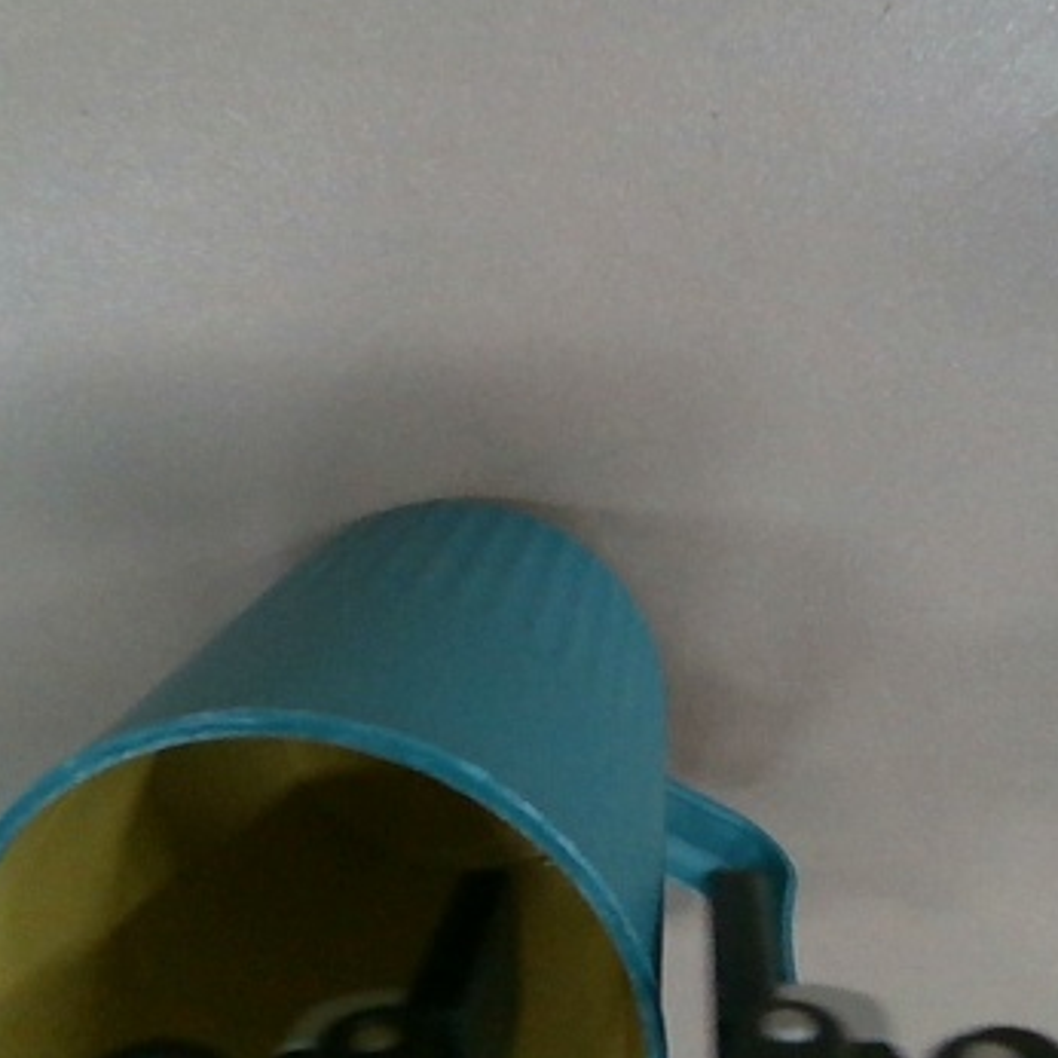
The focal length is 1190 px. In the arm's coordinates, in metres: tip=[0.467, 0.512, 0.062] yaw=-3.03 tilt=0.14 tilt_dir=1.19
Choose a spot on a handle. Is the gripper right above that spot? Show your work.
Handle: at (710, 836)
Going straight down, the gripper lands at: (645, 752)
Offset right in the image ~ 0.013 m
Offset up in the image ~ -0.003 m
Image right, in the arm's axes = (cos(yaw), sin(yaw)) = (cos(-3.03), sin(-3.03)) = (-0.994, -0.111)
Image up, in the arm's axes = (-sin(yaw), cos(yaw)) = (0.111, -0.994)
Move = offset right * image right + offset up * image up = 0.013 * (-0.994, -0.111) + (-0.003) * (0.111, -0.994) = (-0.013, 0.002) m
Goal = tip + move = (0.467, 0.512) + (-0.013, 0.002) = (0.454, 0.514) m
Distance to move = sqrt((-0.013)**2 + 0.002**2) = 0.013 m
Lined up (within 0.02 m)? 0.013 < 0.02, so yes
